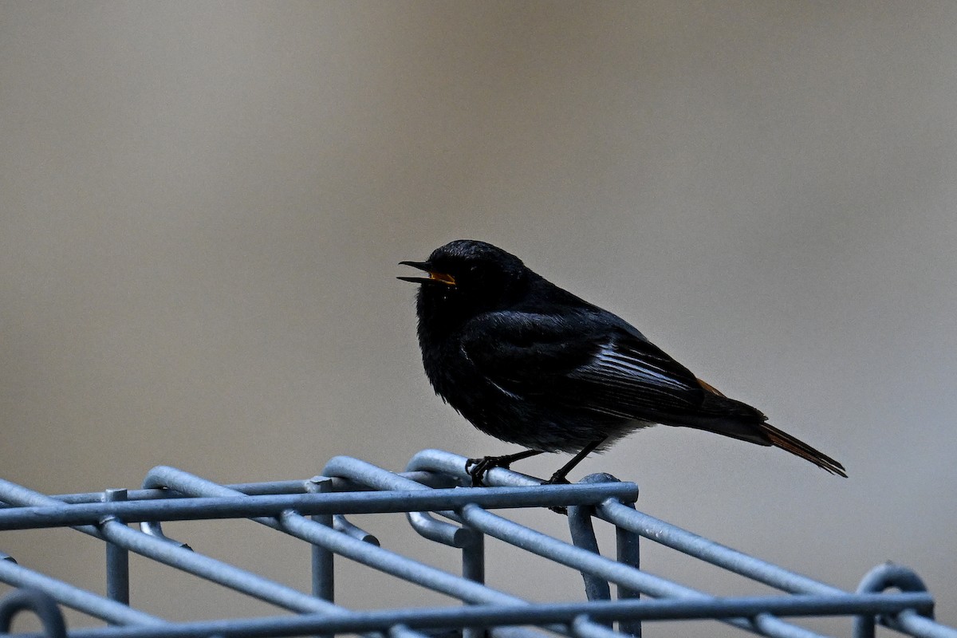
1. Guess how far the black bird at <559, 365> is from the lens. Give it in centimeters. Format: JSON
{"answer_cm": 53.4}
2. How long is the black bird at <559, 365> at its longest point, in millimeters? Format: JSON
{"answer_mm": 140}
